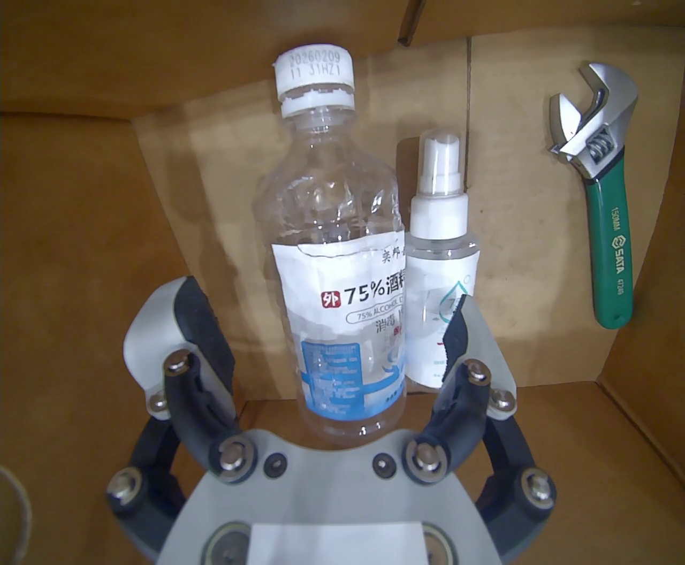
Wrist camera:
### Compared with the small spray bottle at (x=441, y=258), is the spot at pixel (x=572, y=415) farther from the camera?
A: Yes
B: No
A

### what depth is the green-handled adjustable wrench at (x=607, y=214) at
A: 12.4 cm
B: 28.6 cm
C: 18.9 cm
A

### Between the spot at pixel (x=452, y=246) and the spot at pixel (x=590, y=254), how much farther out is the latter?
2.3 cm

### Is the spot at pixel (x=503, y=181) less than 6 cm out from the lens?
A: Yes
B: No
B

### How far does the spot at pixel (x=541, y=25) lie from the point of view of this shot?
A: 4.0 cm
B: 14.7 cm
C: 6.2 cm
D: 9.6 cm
D

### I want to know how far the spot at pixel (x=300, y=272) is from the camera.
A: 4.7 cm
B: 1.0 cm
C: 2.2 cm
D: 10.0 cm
D

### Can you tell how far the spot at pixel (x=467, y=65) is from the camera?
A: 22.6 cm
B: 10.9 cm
B

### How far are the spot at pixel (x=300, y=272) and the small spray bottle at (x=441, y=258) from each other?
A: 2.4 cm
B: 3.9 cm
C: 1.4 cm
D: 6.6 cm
D

